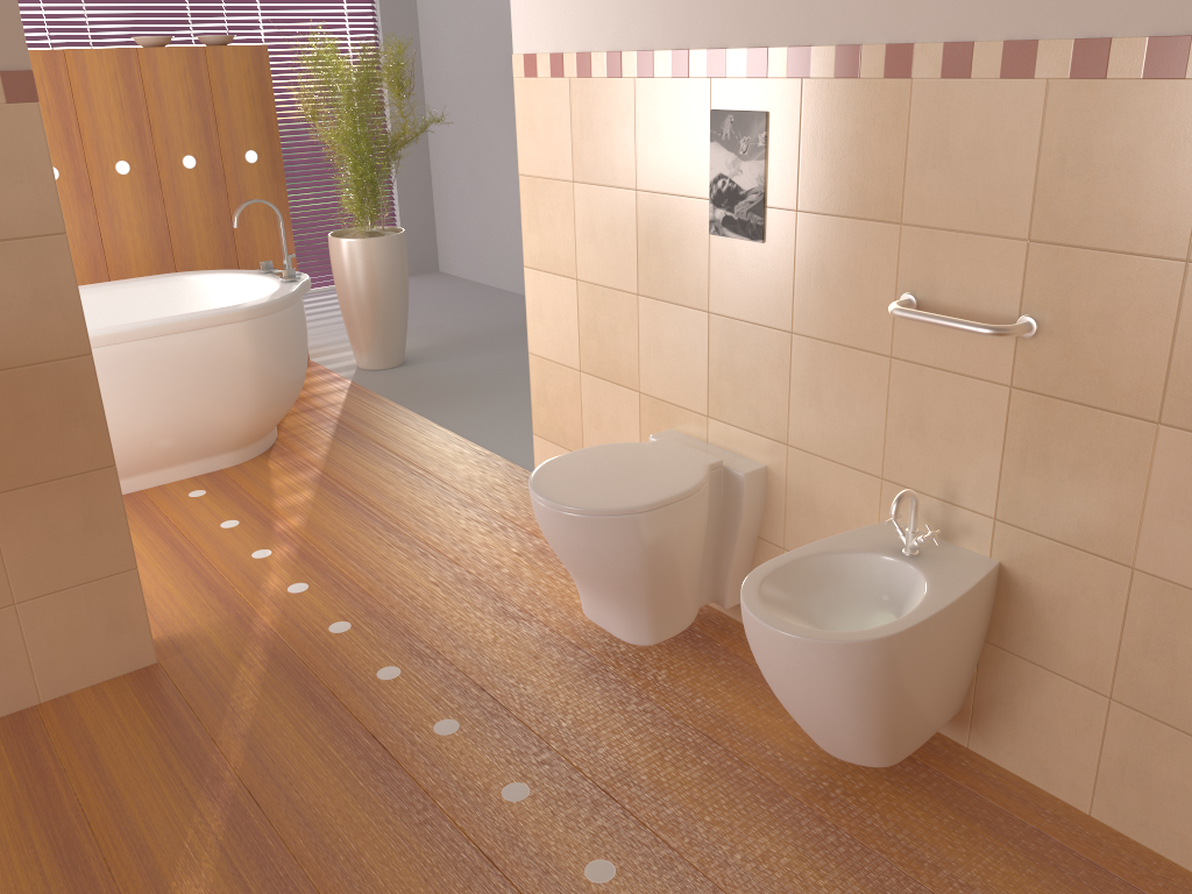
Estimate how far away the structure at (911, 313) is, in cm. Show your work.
Edge pixels: (890, 303), (1036, 331)
Physical size ~ 27.3 cm
Size in the image = sqrt((1036 - 890)**2 + (331 - 303)**2) = 149 px
Focal length ~ 1030 px
Depth = focal length * physical size / size in the image = 1030 * 27.3 / 149 = 188.7 cm
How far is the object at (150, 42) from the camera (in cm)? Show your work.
Edge pixels: (133, 40), (172, 39)
Physical size ~ 17.0 cm
Size in the image = sqrt((172 - 133)**2 + (40 - 39)**2) = 39 px
Depth = focal length * physical size / size in the image = 1030 * 17.0 / 39 = 449.0 cm
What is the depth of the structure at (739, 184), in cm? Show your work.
Edge pixels: (739, 110), (735, 237)
Physical size ~ 28.2 cm
Size in the image = sqrt((739 - 735)**2 + (237 - 110)**2) = 127 px
Depth = focal length * physical size / size in the image = 1030 * 28.2 / 127 = 228.7 cm
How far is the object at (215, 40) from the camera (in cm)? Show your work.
Edge pixels: (197, 39), (234, 39)
Physical size ~ 16.7 cm
Size in the image = 234 - 197 = 37 px
Depth = focal length * physical size / size in the image = 1030 * 16.7 / 37 = 464.9 cm
